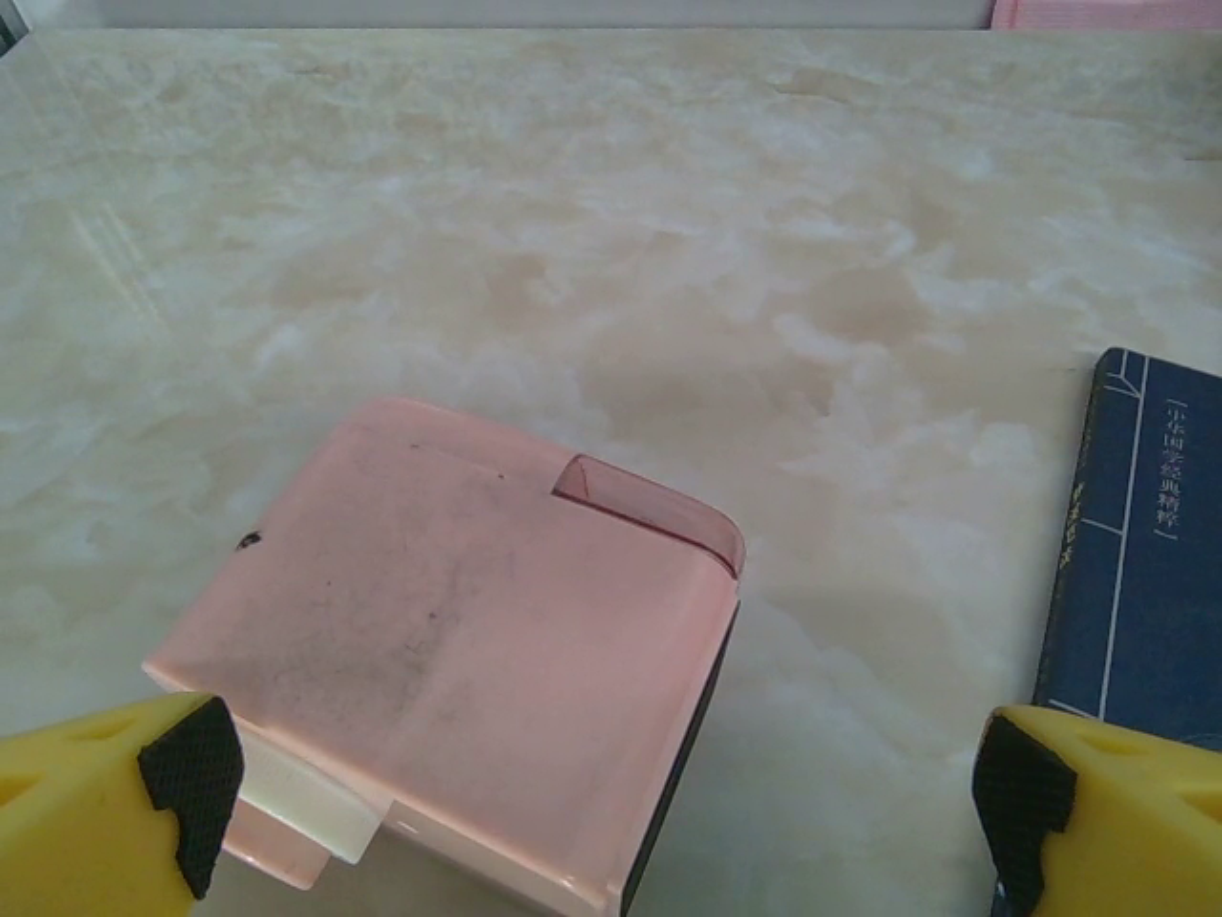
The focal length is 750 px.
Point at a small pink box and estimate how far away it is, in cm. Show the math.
Pixel: (461, 669)
Edge pixels: (211, 587), (683, 759)
Span in pixels = √((683 - 211)² + (759 - 587)²) = 502 px
True span ≈ 7.3 cm
Distance from the camera = focal length × true span / span in pixels = 750 × 7.3 / 502 = 10.9 cm
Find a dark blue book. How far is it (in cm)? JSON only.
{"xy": [1146, 554], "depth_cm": 16.9}
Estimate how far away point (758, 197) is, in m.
0.268
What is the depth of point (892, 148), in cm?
29.0
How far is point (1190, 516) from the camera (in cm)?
17.5
